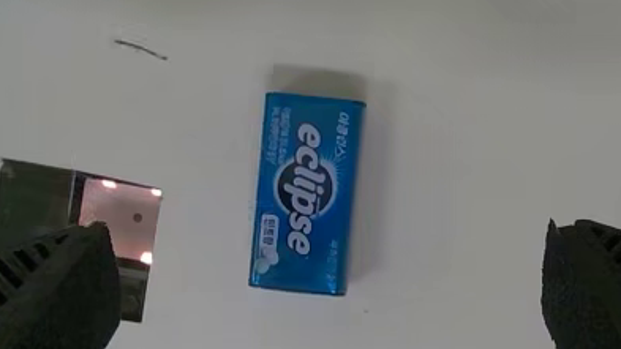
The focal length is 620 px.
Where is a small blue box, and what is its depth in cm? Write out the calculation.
Position in the image: (308, 133)
Edge pixels: (295, 291), (315, 96)
Size in the image = √((315 − 295)² + (291 − 96)²) = 196 px
Physical size ≈ 7.5 cm
Depth = focal length × physical size / size in the image = 620 × 7.5 / 196 = 23.7 cm
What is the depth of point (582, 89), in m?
0.257
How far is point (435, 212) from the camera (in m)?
0.261
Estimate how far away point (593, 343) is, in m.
0.091
